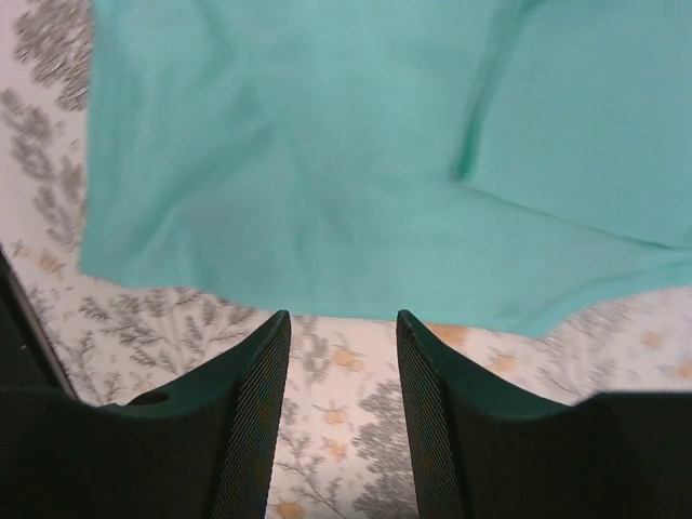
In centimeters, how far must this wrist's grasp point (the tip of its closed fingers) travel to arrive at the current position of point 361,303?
11.1

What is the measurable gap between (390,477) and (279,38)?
293 millimetres

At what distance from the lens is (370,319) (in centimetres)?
26.4

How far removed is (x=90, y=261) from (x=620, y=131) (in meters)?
0.306

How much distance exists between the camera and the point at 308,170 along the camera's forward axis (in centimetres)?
23.1

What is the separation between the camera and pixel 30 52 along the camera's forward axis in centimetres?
20.6

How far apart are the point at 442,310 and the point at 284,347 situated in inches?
6.04

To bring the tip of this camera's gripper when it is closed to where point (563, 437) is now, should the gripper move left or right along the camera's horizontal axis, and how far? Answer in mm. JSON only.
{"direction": "right", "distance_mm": 22}

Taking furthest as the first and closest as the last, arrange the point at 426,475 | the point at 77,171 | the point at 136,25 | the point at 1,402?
the point at 77,171, the point at 136,25, the point at 426,475, the point at 1,402

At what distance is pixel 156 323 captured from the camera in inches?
10.18

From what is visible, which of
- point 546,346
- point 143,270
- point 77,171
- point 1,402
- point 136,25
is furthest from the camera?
point 546,346

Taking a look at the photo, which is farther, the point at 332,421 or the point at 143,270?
the point at 332,421

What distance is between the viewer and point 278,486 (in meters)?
0.308

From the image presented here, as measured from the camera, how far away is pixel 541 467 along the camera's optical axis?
0.045m

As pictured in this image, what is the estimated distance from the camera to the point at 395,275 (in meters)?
0.254

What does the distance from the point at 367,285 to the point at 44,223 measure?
18.5 cm

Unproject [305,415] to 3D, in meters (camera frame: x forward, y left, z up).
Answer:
(0.287, 0.028, -0.102)

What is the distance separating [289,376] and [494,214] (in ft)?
0.532

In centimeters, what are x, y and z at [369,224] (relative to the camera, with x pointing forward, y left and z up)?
(24.3, -1.3, 2.3)

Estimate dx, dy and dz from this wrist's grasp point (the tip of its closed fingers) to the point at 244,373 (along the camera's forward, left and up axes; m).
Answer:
(-0.061, 0.020, -0.004)

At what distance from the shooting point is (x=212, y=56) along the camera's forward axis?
20.9cm

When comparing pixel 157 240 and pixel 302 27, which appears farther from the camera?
pixel 157 240

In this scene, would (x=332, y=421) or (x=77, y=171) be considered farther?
(x=332, y=421)

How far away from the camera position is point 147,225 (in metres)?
0.237

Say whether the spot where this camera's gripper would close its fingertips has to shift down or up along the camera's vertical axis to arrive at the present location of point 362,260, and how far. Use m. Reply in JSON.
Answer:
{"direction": "up", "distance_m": 0.022}

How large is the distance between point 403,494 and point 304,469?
0.078 meters

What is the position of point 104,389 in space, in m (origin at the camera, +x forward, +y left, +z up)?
(0.274, 0.157, -0.082)
